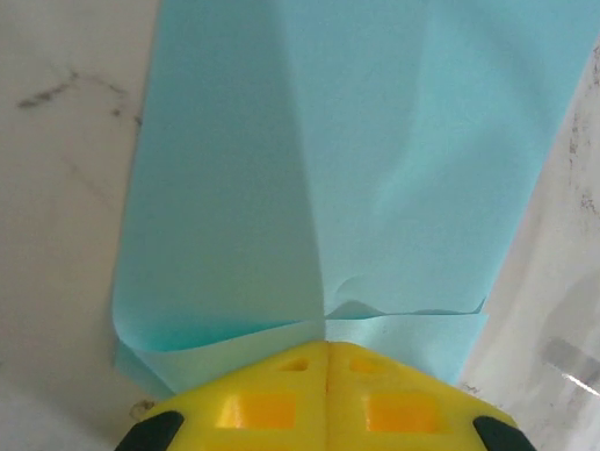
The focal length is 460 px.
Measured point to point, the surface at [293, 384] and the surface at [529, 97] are 8.3 cm apart.
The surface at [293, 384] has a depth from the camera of 7.2 cm.
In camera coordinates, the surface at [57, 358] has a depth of 5.9 cm.
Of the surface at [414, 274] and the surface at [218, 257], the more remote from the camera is the surface at [414, 274].
